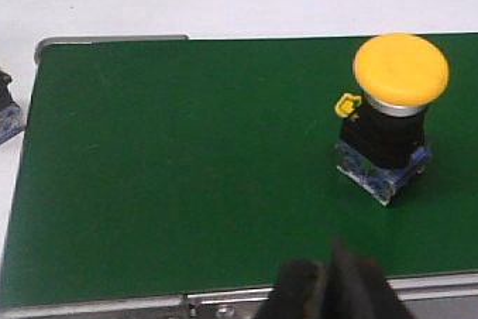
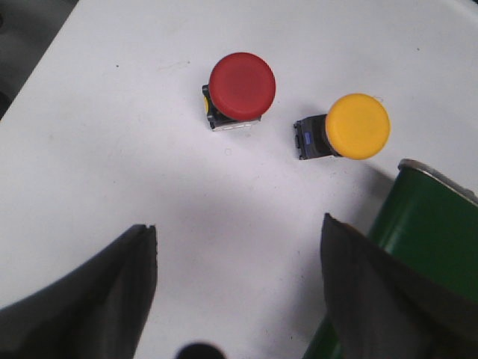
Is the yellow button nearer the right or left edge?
Right.
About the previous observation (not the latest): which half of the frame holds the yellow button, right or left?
Right.
